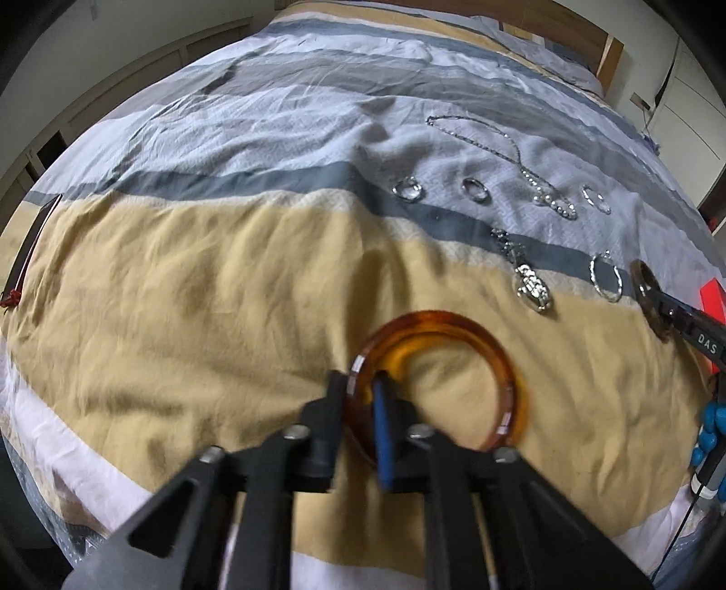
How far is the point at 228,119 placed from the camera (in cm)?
20.1

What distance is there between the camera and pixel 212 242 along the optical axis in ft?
0.450

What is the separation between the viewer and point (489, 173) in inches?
7.04

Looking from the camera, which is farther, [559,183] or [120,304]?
[559,183]

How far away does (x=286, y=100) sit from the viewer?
0.220 m

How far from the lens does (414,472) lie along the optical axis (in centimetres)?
6.6

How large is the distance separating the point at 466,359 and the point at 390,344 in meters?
0.034

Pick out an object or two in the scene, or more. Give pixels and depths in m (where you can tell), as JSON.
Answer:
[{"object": "bed", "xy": [182, 291], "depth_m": 0.123}, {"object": "amber bangle", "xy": [458, 327]}]

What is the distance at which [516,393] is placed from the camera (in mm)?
100

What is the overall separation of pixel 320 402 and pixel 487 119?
314 mm

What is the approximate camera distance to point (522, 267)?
143 millimetres

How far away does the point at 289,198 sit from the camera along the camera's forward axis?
14.1 cm

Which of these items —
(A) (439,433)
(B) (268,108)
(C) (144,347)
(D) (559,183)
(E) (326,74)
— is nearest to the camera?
(A) (439,433)

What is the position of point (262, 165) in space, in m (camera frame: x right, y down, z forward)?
(-0.065, -0.095, 0.163)

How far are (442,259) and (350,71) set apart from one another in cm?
33.1

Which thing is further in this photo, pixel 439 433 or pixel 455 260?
pixel 455 260

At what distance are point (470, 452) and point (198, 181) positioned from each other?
0.218m

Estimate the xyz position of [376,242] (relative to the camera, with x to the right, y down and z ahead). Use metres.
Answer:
(0.008, -0.031, 0.132)
